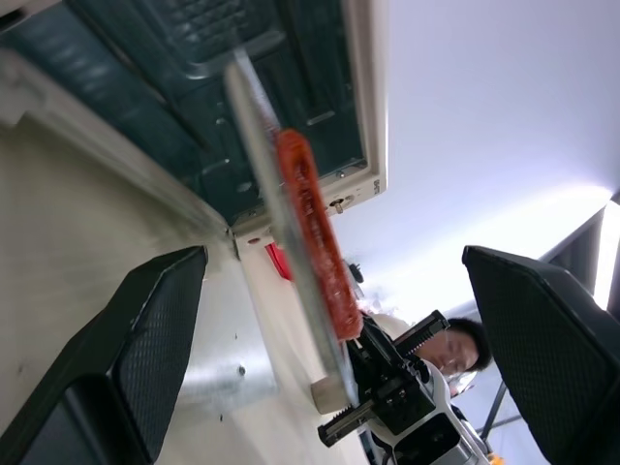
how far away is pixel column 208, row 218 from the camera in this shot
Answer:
Somewhere near 13.4 in.
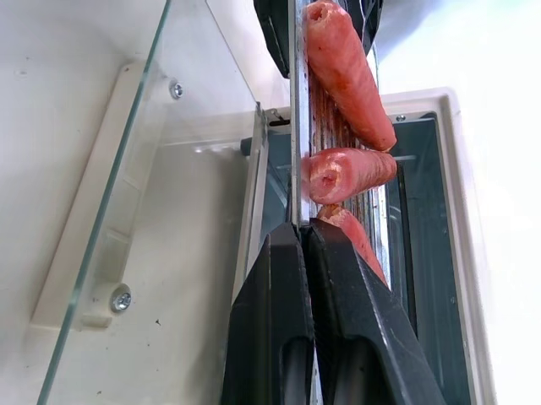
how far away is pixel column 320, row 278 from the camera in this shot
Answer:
Somewhere near 2.6 in.
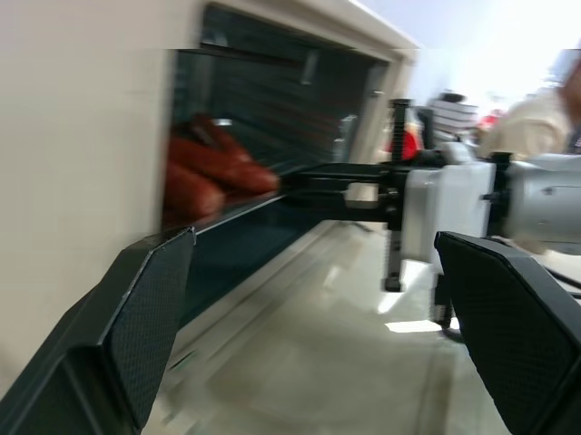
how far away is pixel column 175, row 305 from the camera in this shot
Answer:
Somewhere near 3.3 in.
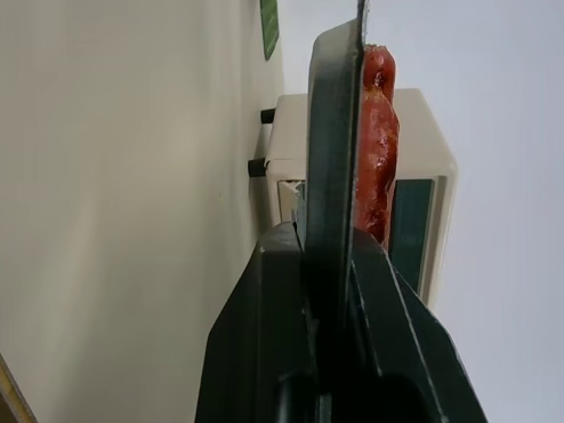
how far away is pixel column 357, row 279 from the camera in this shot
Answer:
Somewhere near 2.6 in.
